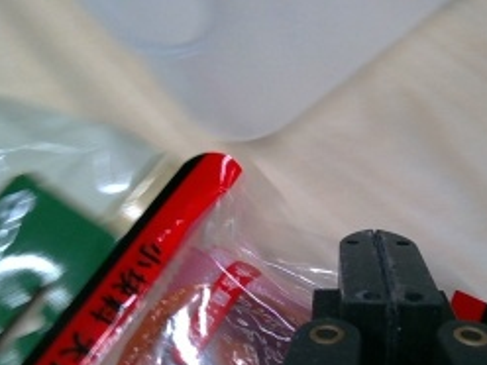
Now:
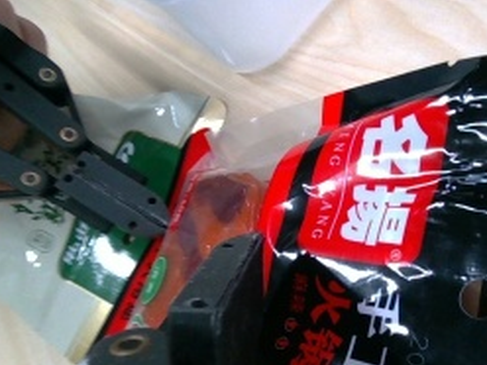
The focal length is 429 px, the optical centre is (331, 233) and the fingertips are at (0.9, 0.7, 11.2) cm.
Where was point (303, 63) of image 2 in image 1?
[303, 146]
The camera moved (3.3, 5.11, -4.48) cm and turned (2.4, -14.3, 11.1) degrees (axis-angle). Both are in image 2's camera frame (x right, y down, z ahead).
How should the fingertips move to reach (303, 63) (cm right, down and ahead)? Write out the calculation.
In image 1: (303, 146)
Lens distortion: small
Corrected for the turn = (303, 146) rotated by (-2.4, 14.3, -11.1) degrees = (395, 160)
Parallax in y = 160 − 63 = 97 px
Pixels from centre = 160 − 233 = -73 px
Depth = (focal length × move down − pixels from centre × move ahead) / parallax = (429 × 5.11 − (-73) × (-4.48)) / 97 = (2192.19 − 327.04) / 97 = 1865.15 / 97 = 19.2 cm
Right of the camera = (x − centre x) × depth / focal length = (303 − 331) × 19.2 / 429 = -1.3 cm
Down from the camera = (y − centre y) × depth / focal length = (63 − 233) × 19.2 / 429 = -7.6 cm
Offset = (right, down, depth) − fingertips = (-1.3, -7.6, 19.2) − (0.9, 0.7, 11.2) = (-2.2, -8.3, 8.0) cm
Between the fingers? no
